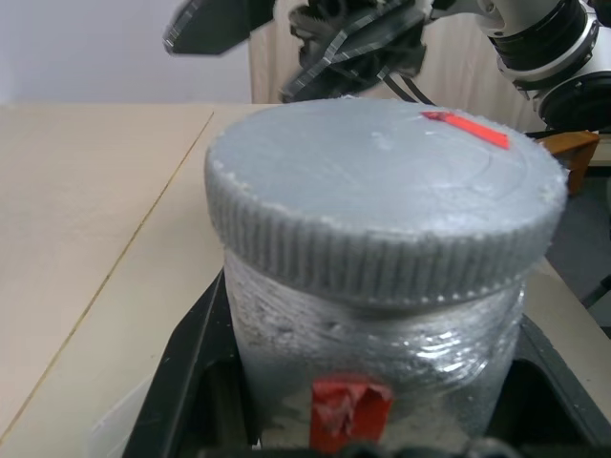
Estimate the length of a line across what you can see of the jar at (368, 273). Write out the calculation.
Real size ~ 4.5 cm
Opposite edges: (225, 271), (524, 277)
Apparent size = sqrt((524 - 225)**2 + (277 - 271)**2) = 299 px
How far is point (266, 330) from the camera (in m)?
0.056
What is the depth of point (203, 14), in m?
0.129
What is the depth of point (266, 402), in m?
0.062
